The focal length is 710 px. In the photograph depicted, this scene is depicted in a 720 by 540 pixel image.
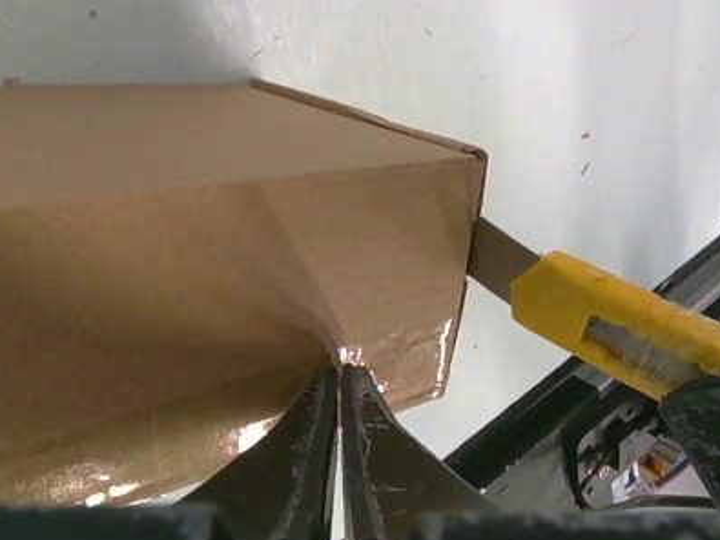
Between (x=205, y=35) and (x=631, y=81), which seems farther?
(x=631, y=81)

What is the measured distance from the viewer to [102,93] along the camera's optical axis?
0.188 metres

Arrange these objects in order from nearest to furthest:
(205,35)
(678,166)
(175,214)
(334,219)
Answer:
(175,214)
(334,219)
(205,35)
(678,166)

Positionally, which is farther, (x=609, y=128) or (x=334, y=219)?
(x=609, y=128)

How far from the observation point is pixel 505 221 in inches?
12.87

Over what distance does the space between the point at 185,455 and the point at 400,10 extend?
17.8cm

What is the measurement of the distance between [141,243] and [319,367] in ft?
0.165

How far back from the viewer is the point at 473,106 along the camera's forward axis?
0.288 metres

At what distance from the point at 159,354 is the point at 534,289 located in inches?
3.02

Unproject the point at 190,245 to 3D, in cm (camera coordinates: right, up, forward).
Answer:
(-2.8, 0.4, 11.8)

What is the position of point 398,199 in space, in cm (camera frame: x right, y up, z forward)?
(0.8, 1.4, 14.5)

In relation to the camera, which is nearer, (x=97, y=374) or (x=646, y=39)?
(x=97, y=374)

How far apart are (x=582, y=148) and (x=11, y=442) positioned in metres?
0.294

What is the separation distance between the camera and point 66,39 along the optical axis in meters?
0.189

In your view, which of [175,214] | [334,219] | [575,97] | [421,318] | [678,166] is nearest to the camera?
[175,214]

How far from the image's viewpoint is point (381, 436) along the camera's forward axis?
0.103m

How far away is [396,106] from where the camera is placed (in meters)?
0.265

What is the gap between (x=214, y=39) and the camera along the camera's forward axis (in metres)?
0.214

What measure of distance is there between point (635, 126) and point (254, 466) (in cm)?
32.3

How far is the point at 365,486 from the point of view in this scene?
0.281 feet

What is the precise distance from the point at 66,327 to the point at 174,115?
2.94 inches

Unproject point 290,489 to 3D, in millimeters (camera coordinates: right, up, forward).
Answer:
(-8, -26, 84)

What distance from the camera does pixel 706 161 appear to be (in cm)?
41.7
